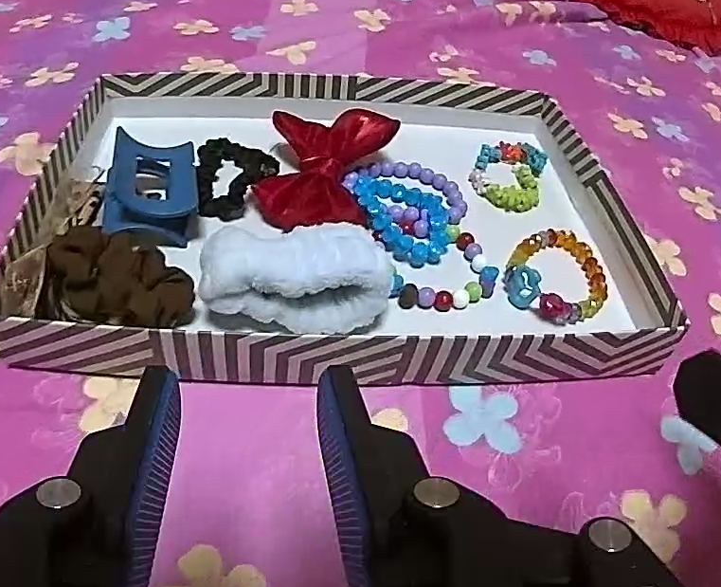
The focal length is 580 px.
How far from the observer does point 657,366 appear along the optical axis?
27.7cm

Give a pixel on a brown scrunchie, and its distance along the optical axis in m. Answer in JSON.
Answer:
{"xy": [114, 289], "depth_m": 0.239}

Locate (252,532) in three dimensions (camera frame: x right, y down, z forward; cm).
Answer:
(-3.8, 9.2, 20.7)

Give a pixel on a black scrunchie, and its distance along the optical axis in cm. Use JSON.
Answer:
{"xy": [232, 175], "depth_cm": 35.0}

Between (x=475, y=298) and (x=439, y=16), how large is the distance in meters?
0.363

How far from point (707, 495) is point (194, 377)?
0.819 feet

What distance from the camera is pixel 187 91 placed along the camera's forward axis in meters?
0.376

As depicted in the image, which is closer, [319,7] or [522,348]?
[522,348]

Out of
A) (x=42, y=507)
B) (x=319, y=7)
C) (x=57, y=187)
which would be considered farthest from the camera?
(x=319, y=7)

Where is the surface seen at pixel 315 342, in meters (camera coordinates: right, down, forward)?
(-0.018, 0.019, 0.228)

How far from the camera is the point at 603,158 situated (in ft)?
1.388

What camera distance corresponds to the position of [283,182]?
1.055ft

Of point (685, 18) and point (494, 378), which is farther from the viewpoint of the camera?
point (685, 18)

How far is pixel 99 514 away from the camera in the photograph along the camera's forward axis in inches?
2.86

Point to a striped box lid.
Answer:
(346, 360)

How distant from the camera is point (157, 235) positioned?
289 mm

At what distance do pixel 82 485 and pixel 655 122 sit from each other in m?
0.552

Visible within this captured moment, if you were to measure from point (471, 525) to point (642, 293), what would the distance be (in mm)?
262

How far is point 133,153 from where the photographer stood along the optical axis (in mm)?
300

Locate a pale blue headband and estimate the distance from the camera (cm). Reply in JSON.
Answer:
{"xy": [298, 284], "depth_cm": 24.7}

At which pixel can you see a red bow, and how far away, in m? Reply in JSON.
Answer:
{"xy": [322, 166], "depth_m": 0.336}

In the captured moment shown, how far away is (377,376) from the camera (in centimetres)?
25.2
